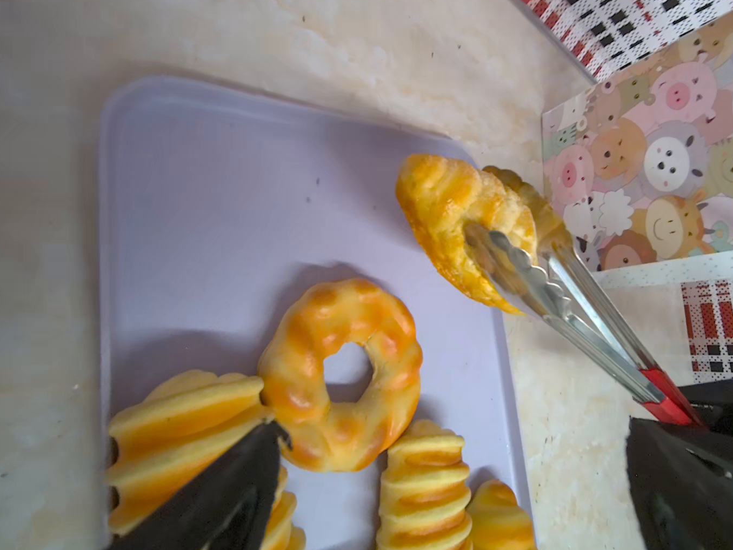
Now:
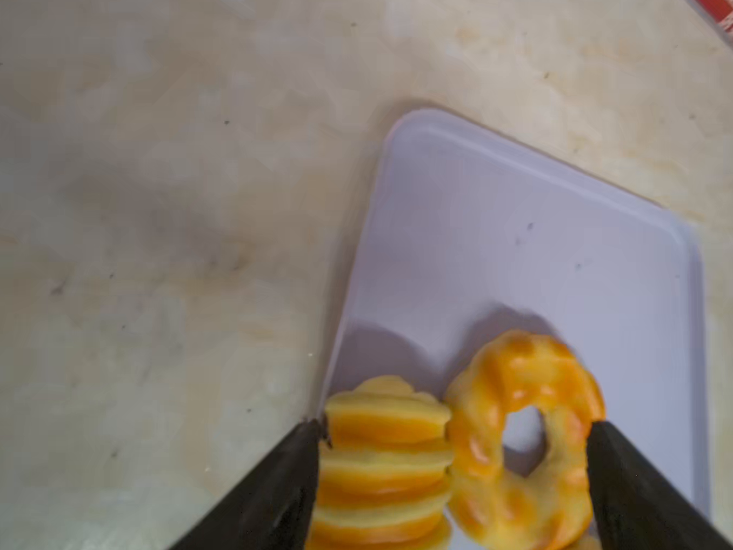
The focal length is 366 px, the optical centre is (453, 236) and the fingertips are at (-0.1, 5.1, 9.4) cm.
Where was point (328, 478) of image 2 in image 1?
[128, 494]
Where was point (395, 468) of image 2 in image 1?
[205, 452]
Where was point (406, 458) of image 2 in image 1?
[215, 438]
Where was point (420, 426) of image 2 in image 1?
[227, 406]
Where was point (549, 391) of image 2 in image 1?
[360, 325]
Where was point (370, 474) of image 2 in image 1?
[176, 469]
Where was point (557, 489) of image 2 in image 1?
[383, 398]
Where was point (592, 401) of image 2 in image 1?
[401, 319]
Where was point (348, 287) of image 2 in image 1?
[101, 301]
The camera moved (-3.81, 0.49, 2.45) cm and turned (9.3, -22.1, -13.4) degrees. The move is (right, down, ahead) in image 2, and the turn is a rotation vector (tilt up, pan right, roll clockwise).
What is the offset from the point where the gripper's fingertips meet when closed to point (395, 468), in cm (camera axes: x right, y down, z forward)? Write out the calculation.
Same point in image 1: (205, 452)
Lens distortion: small
With the camera's turn undone = (205, 452) rotated by (-9.3, 22.1, 13.4) degrees = (319, 445)
Parallax in x = 319 - 395 = -76 px
Pixels from centre = 319 - 453 = -134 px
Depth = (focal length * move right - pixels from centre * move ahead) / parallax = (366 * (-3.81) - (-134) * 2.45) / (-76) = (-1394.46 - (-328.3)) / (-76) = -1066.16 / (-76) = 14.0 cm
Right of the camera: about -2.2 cm
Down from the camera: about 8.4 cm
From the fingertips = (right, down, depth) - fingertips = (-2.2, 8.4, 14.0) - (-0.1, 5.1, 9.4) = (-2.1, 3.3, 4.6) cm
Between the fingers? no
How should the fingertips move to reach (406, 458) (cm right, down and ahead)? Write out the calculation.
Same point in image 1: (215, 438)
Lens distortion: small
With the camera's turn undone = (215, 438) rotated by (-9.3, 22.1, 13.4) degrees = (329, 436)
Parallax in x = 329 - 406 = -77 px
Pixels from centre = 329 - 453 = -124 px
Depth = (focal length * move right - pixels from centre * move ahead) / parallax = (366 * (-3.81) - (-124) * 2.45) / (-77) = (-1394.46 - (-303.8)) / (-77) = -1090.66 / (-77) = 14.2 cm
Right of the camera: about -1.8 cm
Down from the camera: about 8.1 cm
From the fingertips = (right, down, depth) - fingertips = (-1.8, 8.1, 14.2) - (-0.1, 5.1, 9.4) = (-1.7, 3.0, 4.8) cm
Between the fingers? no
